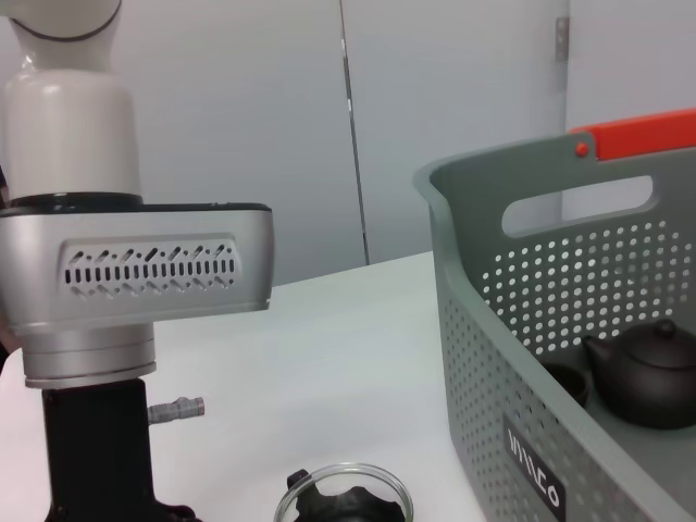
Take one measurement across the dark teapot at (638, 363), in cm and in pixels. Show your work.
Actual size ≈ 6.8 cm
Edges: (638, 324), (638, 425)
Size in pixels = 425 − 324 = 101 px
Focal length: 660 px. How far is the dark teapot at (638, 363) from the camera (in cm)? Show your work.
Depth = focal length × actual size / size in pixels = 660 × 6.8 / 101 = 44.4 cm
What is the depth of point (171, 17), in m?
0.663
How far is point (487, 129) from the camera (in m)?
0.764
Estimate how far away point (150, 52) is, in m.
0.674
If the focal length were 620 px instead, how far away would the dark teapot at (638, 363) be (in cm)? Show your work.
Depth = focal length × actual size / size in pixels = 620 × 6.8 / 101 = 41.7 cm
